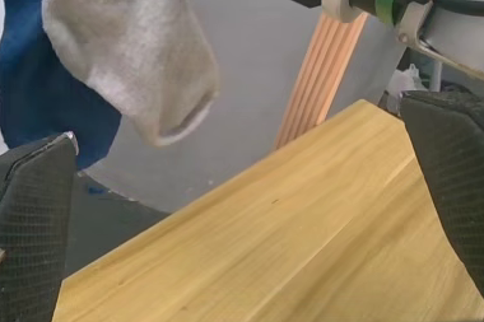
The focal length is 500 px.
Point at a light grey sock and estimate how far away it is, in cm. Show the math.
Pixel: (128, 37)
Edges: (63, 63), (201, 32)
Size in the image = √((201 − 63)² + (63 − 32)²) = 141 px
Real size ≈ 8.5 cm
Distance = focal length × real size / size in the image = 500 × 8.5 / 141 = 30.1 cm
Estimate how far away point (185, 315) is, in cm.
32.3
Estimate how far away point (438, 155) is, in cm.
9.2
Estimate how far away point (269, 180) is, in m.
0.46
